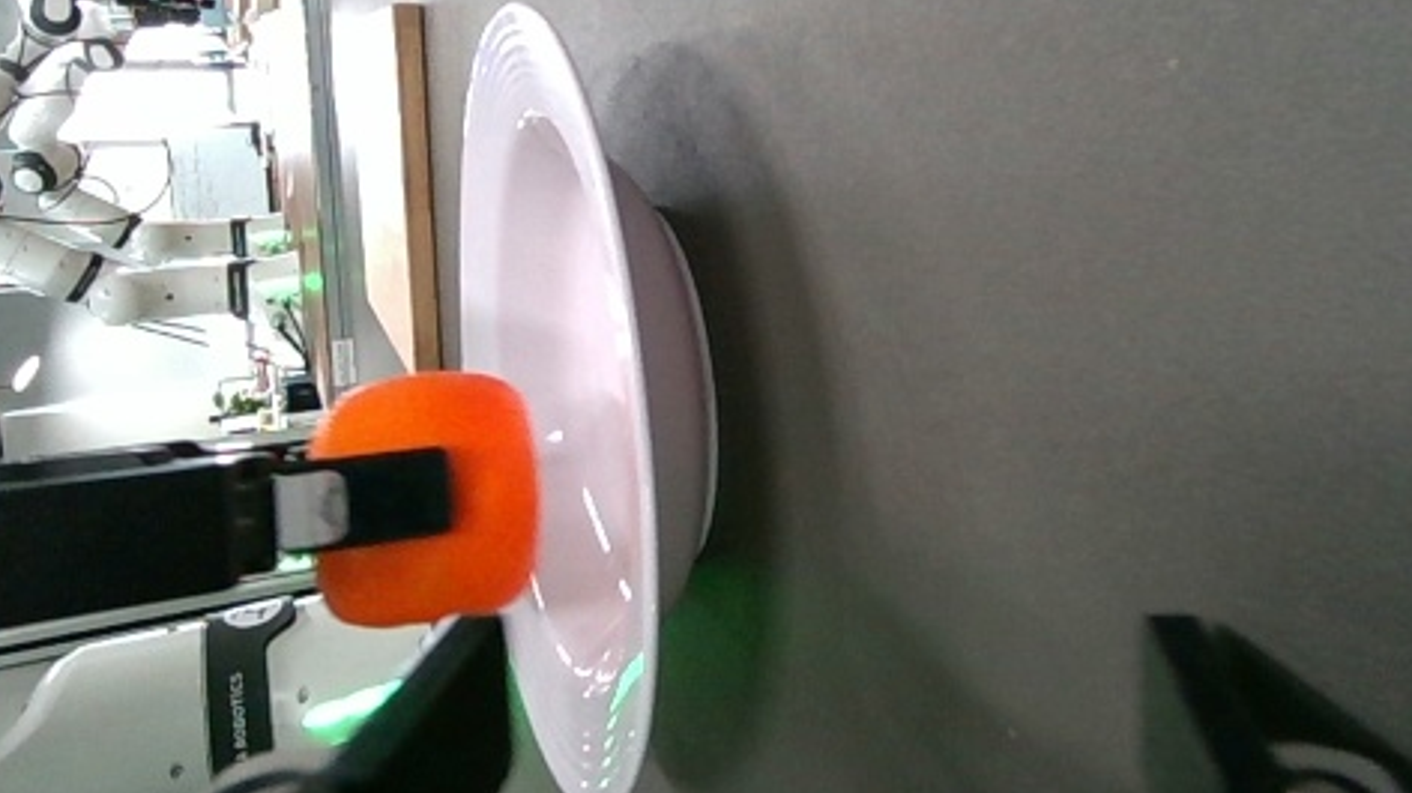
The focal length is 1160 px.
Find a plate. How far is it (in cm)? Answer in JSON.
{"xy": [578, 291], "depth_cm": 36.9}
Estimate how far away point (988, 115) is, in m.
0.180
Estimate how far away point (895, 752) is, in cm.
22.1
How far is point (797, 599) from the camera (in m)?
0.256
